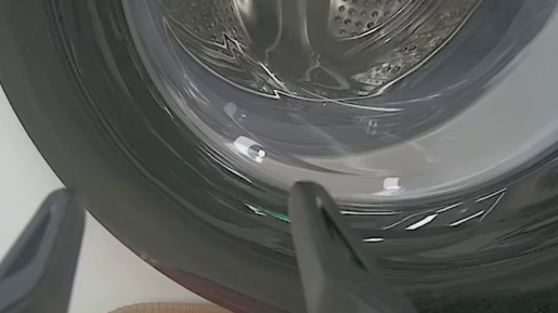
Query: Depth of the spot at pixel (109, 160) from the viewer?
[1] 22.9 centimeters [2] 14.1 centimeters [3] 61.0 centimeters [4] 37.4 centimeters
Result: 4
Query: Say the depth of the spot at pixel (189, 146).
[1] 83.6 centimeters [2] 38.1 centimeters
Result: 2
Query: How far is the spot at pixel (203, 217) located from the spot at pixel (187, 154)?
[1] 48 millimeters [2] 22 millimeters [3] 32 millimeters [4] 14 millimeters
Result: 1
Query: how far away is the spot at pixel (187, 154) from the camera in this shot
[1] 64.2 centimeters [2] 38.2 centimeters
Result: 2
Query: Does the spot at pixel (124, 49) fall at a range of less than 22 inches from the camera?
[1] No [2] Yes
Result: 2
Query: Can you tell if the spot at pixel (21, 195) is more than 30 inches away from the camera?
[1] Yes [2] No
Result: 2
